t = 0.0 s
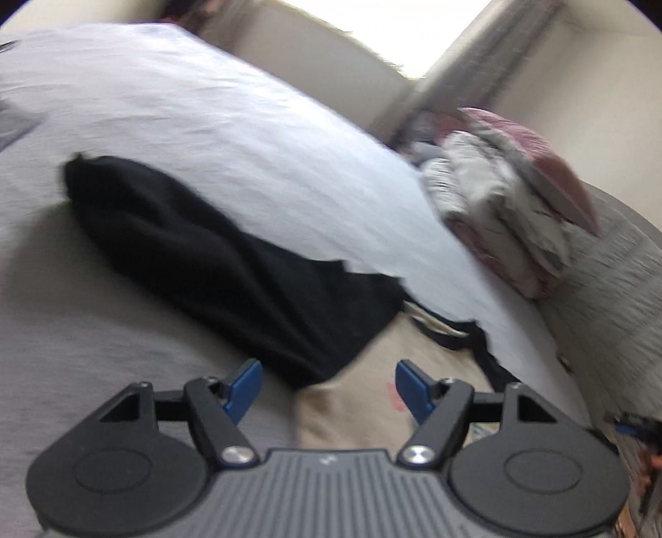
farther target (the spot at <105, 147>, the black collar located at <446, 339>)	The black collar located at <446, 339>.
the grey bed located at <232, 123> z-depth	18.1 inches.
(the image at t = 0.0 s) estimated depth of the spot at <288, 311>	9.1 inches.
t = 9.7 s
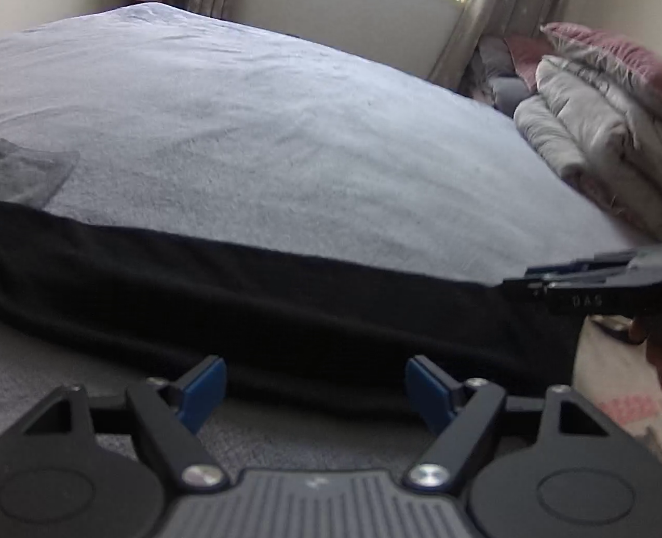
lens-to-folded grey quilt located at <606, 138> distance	27.3 inches.
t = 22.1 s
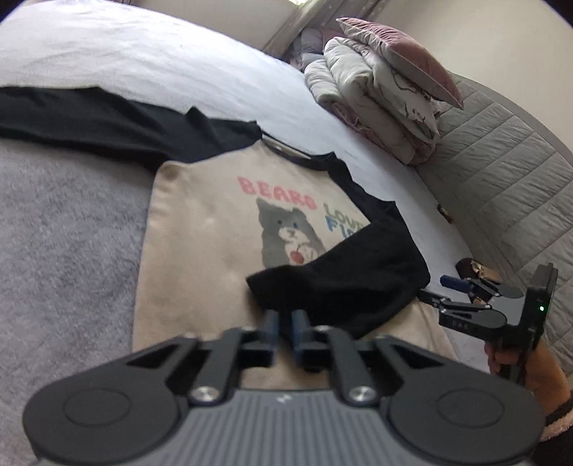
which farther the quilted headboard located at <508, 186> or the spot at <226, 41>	The spot at <226, 41>.
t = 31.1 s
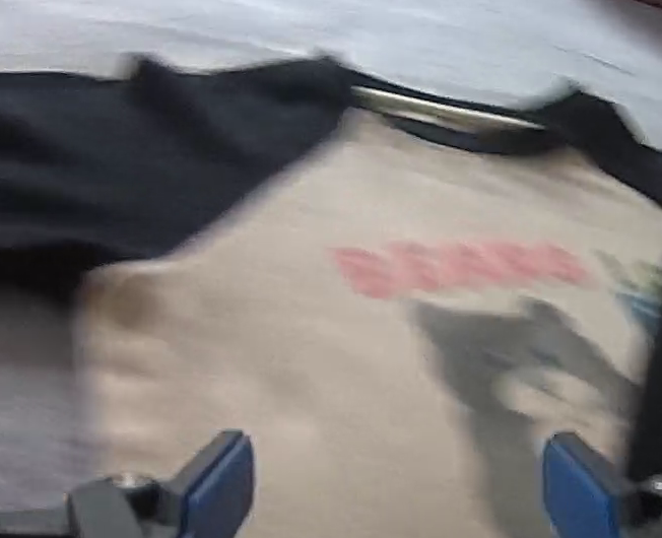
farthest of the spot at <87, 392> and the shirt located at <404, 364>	The shirt located at <404, 364>.
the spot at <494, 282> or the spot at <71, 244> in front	The spot at <71, 244>.
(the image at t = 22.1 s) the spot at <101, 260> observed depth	5.7 inches.
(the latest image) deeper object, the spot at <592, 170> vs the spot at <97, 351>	The spot at <592, 170>.
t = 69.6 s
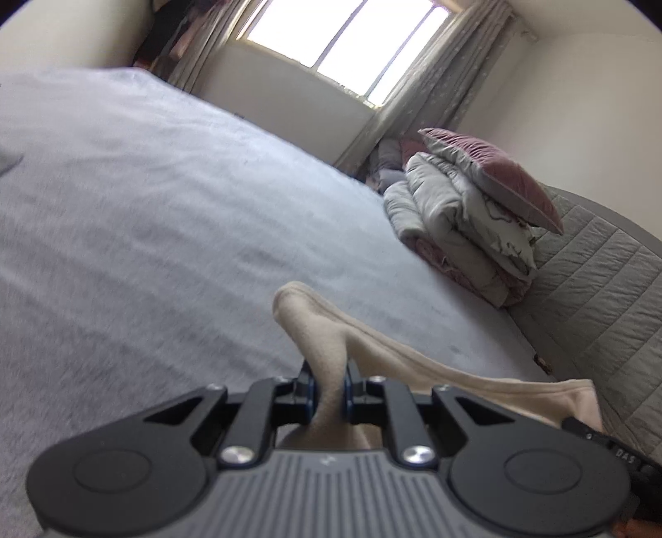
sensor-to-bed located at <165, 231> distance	12.1 inches.
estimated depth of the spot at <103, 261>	8.6 inches.
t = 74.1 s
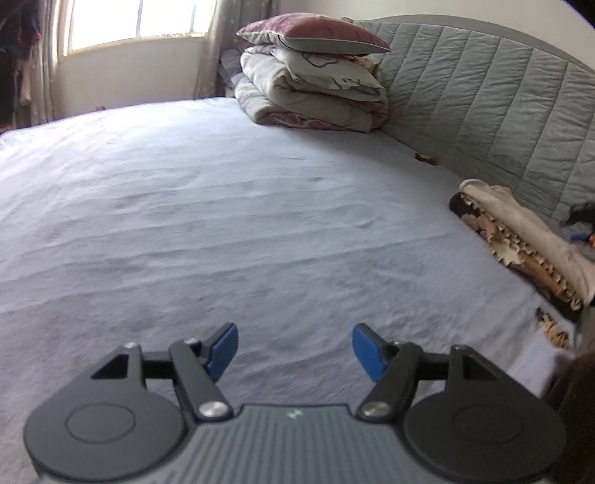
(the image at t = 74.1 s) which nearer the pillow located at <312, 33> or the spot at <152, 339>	The spot at <152, 339>.
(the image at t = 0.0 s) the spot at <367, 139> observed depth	47.5 inches.
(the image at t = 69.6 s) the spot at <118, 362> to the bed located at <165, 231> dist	7.2 inches.
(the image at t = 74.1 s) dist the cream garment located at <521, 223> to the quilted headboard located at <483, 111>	21.1 inches.
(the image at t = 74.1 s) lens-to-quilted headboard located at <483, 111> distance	26.0 inches.
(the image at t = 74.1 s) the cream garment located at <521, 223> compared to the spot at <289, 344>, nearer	The spot at <289, 344>.
